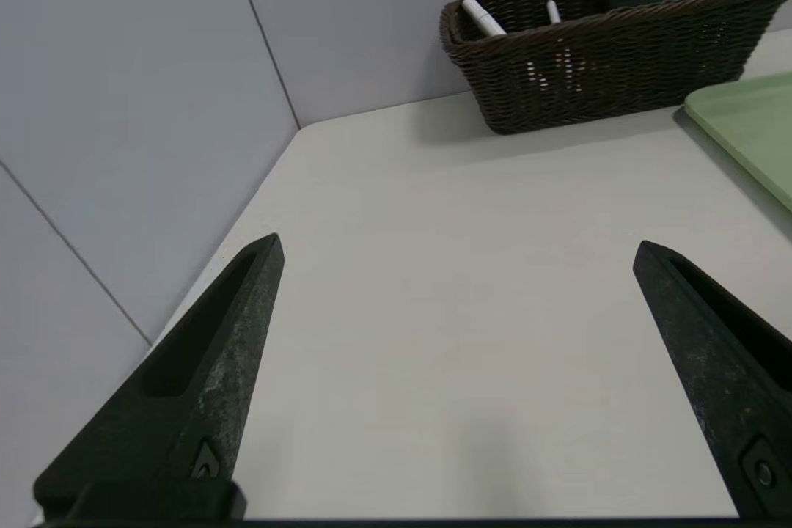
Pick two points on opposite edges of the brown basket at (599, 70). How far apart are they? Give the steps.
Actual span ≈ 25.2 cm
Opposite edges: (458, 67), (743, 67)
Span in the image = 743 − 458 = 285 px
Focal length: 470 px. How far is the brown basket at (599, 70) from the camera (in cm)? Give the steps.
Distance = focal length × actual span ÷ span in the image = 470 × 25.2 ÷ 285 = 41.6 cm
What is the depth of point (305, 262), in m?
0.379
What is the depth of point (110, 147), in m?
0.330
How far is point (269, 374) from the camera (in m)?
0.291
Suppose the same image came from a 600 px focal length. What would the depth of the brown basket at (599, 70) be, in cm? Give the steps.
Distance = focal length × actual span ÷ span in the image = 600 × 25.2 ÷ 285 = 53.1 cm
